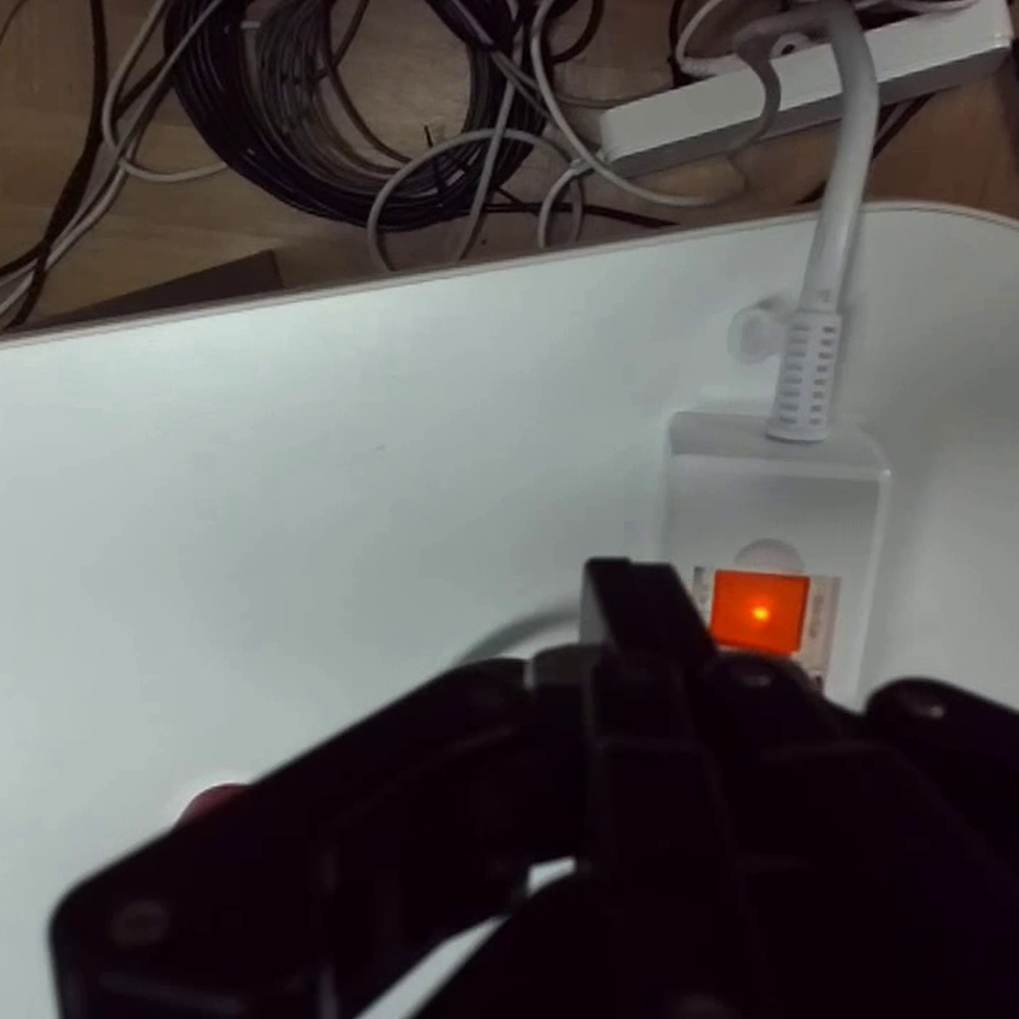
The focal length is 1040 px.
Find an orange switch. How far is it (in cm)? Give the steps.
Position in the image: (760, 599)
Opposite edges: (712, 608), (804, 616)
Size in pixels = sqrt((804 - 712)**2 + (616 - 608)**2) = 92 px
Actual size ~ 2.1 cm
Distance = focal length * actual size / size in pixels = 1040 * 2.1 / 92 = 23.7 cm
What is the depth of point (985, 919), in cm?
7.8
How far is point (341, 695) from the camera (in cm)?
31.7
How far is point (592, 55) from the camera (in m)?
0.89
